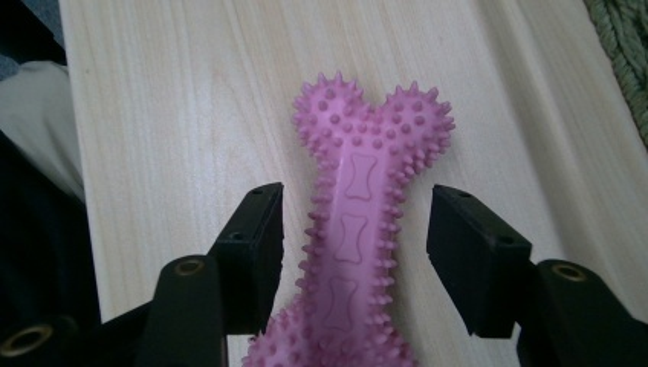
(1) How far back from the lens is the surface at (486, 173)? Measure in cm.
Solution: Roughly 13.6 centimetres
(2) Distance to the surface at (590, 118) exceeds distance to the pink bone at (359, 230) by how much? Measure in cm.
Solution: Roughly 2.8 centimetres
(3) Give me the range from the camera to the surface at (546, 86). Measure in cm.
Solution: Roughly 14.0 centimetres
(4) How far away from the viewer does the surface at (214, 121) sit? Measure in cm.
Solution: Roughly 14.9 centimetres
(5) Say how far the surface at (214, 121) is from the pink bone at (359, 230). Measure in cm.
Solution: Roughly 8.5 centimetres
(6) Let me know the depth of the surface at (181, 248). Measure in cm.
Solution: Roughly 14.1 centimetres
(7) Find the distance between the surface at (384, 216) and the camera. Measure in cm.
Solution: Roughly 11.1 centimetres
